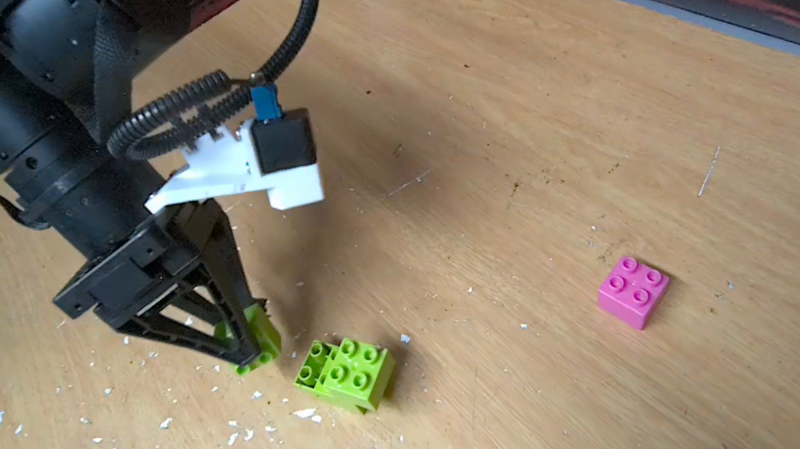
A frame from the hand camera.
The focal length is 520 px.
Determine the physical width of the lime green lego brick @ (361, 366). [cm] Format: JSON Answer: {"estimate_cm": 4.1}
Quick one: depth of the lime green lego brick @ (361, 366)? [cm] Format: JSON Answer: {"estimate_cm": 32.8}
